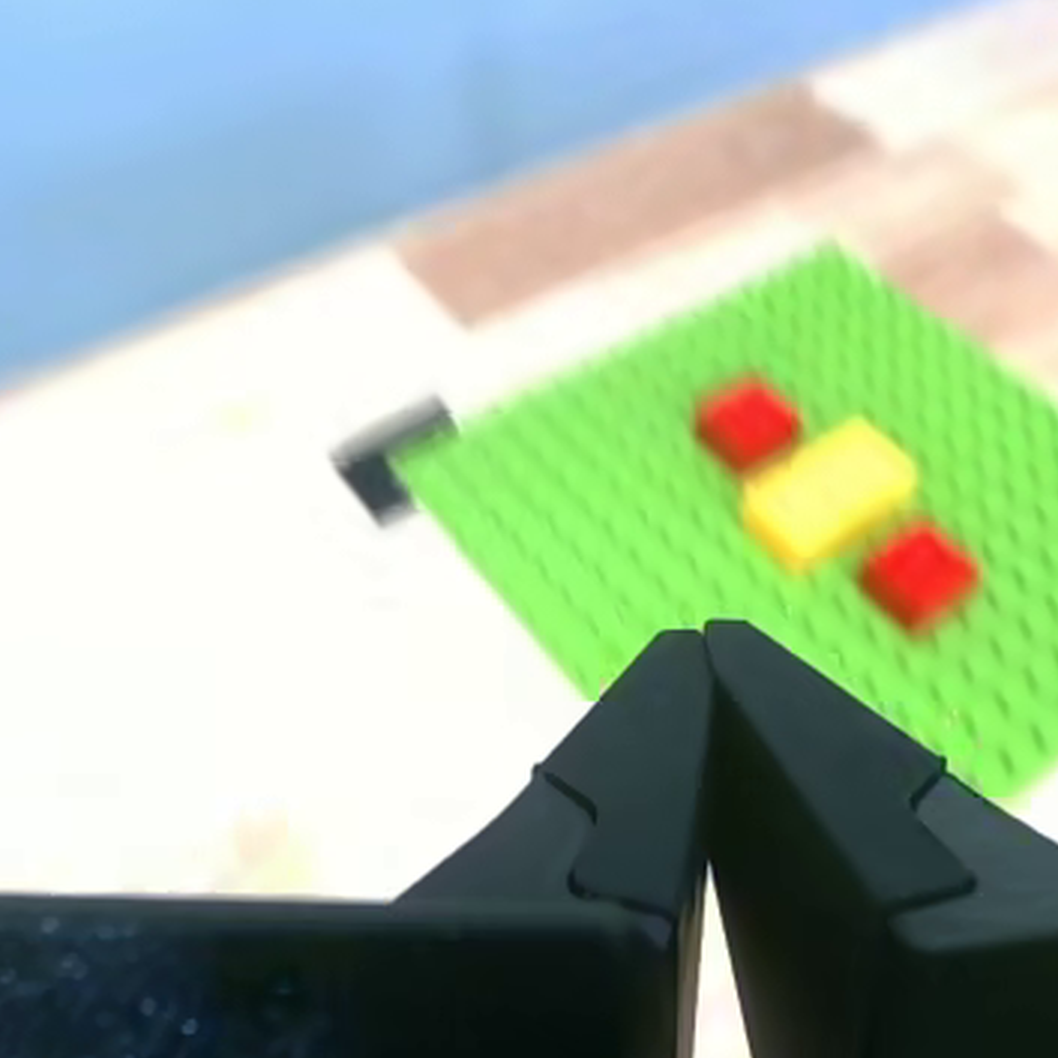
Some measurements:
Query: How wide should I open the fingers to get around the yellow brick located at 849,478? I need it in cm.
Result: 4.2 cm
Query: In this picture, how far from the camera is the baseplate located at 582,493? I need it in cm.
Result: 47.9 cm
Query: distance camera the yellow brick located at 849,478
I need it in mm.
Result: 461 mm
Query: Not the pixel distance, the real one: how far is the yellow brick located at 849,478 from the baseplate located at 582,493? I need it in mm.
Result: 106 mm
